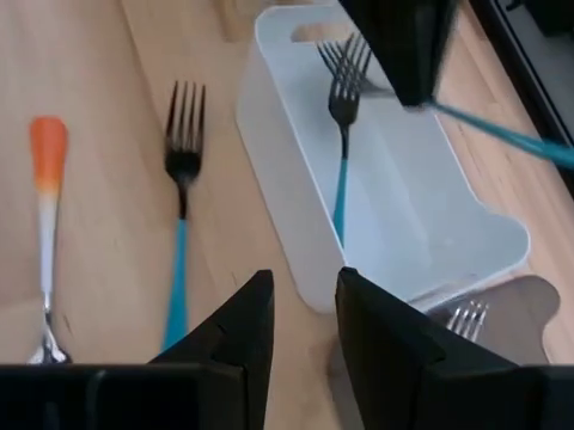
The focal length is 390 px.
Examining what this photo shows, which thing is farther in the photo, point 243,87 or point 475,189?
point 475,189

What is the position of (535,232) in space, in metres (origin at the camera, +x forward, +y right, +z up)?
(0.379, 0.238, -0.017)

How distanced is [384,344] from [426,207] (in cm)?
26.2

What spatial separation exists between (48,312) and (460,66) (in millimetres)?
432

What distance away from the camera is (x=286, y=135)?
0.721ft

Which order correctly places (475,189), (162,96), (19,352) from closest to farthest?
(19,352)
(162,96)
(475,189)

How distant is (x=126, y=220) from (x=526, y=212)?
0.364 m

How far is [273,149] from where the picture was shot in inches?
9.61

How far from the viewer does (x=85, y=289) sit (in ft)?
0.728

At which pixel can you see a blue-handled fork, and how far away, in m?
(179,227), 0.252 m

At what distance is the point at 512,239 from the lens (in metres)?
0.256

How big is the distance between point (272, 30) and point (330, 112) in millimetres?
83

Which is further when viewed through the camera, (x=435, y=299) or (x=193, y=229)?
(x=193, y=229)

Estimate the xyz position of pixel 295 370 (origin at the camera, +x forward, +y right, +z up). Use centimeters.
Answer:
(25.4, 0.6, -10.2)

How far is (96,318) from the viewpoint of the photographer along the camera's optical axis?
0.220 metres

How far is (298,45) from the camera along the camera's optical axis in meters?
0.269

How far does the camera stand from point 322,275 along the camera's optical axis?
230 millimetres

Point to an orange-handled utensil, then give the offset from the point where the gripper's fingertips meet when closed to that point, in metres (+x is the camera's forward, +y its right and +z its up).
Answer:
(46, 227), offset (0.113, -0.149, 0.012)

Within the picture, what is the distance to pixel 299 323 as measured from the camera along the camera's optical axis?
26.4cm
